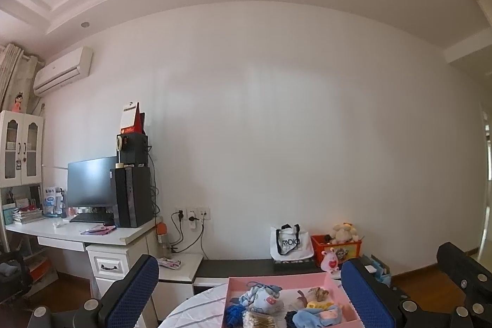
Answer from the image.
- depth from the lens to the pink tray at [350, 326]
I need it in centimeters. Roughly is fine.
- Estimated at 39 centimeters.
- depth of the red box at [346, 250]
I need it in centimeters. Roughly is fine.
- Estimated at 141 centimeters.
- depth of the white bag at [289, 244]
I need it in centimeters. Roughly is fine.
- Estimated at 147 centimeters.
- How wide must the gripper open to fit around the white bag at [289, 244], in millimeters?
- It measures about 292 millimeters.
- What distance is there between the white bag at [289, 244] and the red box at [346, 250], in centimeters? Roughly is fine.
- 41 centimeters
